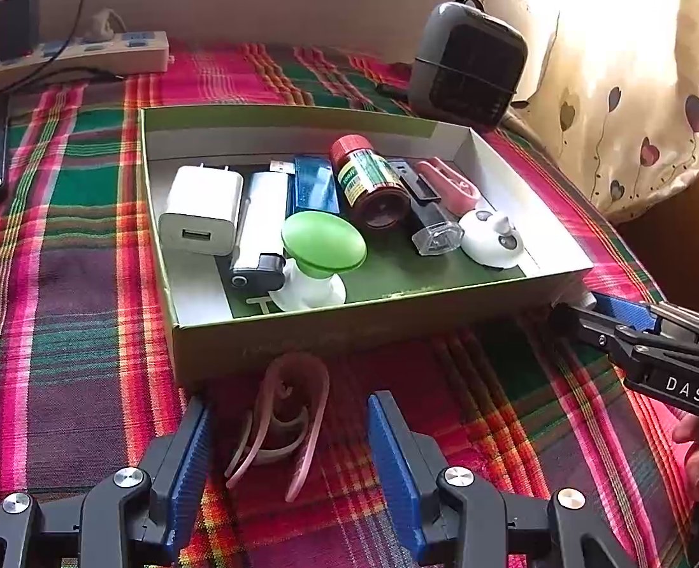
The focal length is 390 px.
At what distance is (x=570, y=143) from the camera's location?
0.559 m

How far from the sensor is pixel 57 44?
0.815 feet

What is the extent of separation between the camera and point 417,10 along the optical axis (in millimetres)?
451

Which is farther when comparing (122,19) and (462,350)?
(122,19)

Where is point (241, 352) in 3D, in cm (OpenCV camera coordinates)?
(-3.3, 2.1, 11.7)

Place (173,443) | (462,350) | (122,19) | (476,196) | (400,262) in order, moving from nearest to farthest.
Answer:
1. (173,443)
2. (462,350)
3. (400,262)
4. (476,196)
5. (122,19)

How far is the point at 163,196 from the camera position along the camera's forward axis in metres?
0.181

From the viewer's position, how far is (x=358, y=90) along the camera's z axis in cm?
38.8

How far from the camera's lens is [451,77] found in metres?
0.347

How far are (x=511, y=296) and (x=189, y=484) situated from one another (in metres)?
0.163

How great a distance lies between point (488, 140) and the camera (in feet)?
1.363

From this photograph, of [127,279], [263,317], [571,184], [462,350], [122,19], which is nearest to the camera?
[263,317]

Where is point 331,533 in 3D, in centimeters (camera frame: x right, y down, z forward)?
(-0.3, 8.0, 10.9)

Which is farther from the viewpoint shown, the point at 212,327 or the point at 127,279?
the point at 127,279

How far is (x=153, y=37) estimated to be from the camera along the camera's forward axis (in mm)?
297

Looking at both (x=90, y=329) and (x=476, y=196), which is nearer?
(x=90, y=329)

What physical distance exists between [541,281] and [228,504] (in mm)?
173

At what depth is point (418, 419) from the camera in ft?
0.487

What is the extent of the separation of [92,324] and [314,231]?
0.094 meters

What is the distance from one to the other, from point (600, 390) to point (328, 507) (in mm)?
183

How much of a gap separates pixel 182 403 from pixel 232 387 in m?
0.019

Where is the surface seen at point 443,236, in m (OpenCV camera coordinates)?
(0.051, -0.025, 0.207)

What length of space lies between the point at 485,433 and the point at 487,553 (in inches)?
4.15
